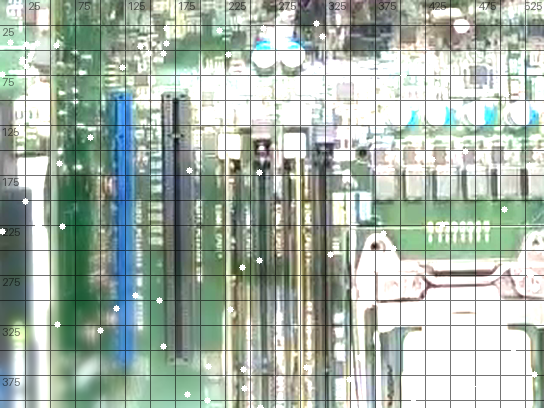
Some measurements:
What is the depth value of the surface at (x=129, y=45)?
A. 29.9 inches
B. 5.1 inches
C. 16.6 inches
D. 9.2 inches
D
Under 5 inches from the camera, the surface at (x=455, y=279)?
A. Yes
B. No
B
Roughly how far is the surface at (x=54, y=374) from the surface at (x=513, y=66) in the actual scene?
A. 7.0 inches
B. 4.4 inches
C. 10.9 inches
A
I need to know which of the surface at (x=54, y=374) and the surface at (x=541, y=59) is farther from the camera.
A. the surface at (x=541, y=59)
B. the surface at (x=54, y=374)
A
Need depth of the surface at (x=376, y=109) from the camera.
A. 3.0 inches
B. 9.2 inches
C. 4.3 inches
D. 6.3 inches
B
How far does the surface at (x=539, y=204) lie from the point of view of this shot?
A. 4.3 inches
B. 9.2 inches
B
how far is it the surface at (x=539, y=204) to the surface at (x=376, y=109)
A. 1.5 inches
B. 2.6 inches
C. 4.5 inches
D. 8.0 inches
B
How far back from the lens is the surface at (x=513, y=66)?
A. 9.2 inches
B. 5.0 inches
A
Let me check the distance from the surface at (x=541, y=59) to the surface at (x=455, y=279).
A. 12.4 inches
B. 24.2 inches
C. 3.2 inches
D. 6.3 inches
C
